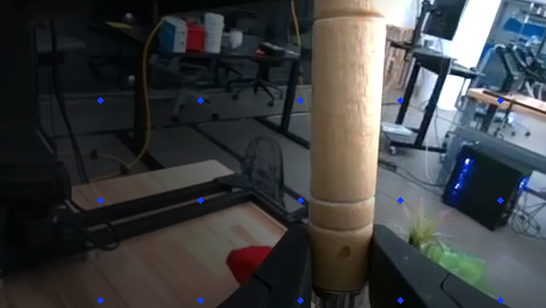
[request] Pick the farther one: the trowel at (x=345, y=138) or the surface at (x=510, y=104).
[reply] surface at (x=510, y=104)
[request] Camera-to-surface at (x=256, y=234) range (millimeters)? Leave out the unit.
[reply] 686
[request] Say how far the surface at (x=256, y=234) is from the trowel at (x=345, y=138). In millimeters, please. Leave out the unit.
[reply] 616
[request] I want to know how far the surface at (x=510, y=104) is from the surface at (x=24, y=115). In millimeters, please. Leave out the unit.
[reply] 3245
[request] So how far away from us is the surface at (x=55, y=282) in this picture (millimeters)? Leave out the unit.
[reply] 516
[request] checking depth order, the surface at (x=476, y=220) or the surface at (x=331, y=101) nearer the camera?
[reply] surface at (x=331, y=101)
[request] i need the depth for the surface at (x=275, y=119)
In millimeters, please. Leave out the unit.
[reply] 4117
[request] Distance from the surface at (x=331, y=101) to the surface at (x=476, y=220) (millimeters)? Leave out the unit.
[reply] 3252
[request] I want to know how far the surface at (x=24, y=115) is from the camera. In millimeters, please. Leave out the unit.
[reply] 473
